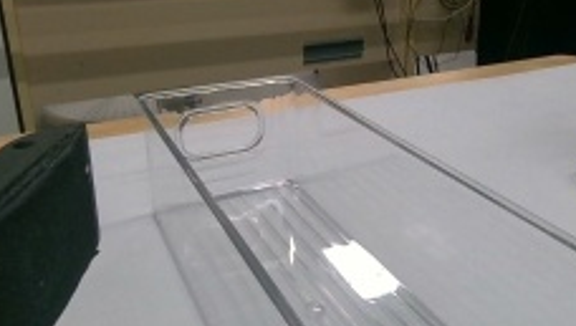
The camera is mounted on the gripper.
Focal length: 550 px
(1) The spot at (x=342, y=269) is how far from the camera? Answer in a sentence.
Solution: The picture puts the spot at (x=342, y=269) at a depth of 0.286 m.
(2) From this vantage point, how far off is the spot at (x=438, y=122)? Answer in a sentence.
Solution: In this image, the depth of the spot at (x=438, y=122) is roughly 0.475 m.
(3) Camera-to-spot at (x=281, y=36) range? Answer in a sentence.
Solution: In camera coordinates, the spot at (x=281, y=36) has a depth of 1.618 m.
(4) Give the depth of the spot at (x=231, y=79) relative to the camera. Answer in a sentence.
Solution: The estimated depth of the spot at (x=231, y=79) from the camera is 1.617 m.
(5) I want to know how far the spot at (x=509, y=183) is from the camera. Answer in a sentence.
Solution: The spot at (x=509, y=183) appears at a camera distance of 0.371 m.
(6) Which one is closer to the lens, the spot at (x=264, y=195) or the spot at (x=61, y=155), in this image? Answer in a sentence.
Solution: When the spot at (x=264, y=195) and the spot at (x=61, y=155) are compared by distance to the camera, the closer is the spot at (x=61, y=155).
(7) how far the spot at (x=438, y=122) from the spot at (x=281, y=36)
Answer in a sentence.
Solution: The estimated distance from the spot at (x=281, y=36) to the spot at (x=438, y=122) is 1.203 m.
